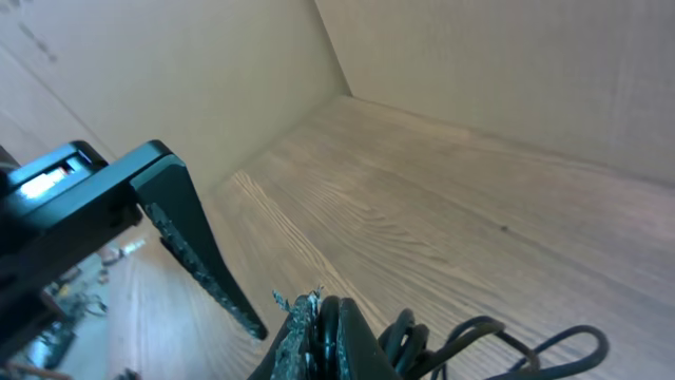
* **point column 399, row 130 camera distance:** 0.78 m
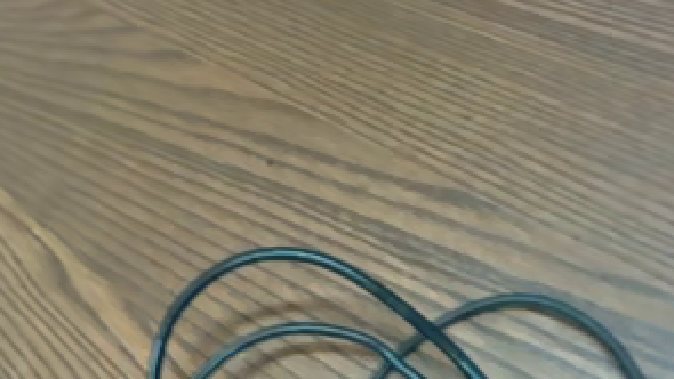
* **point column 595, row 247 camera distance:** 0.28 m
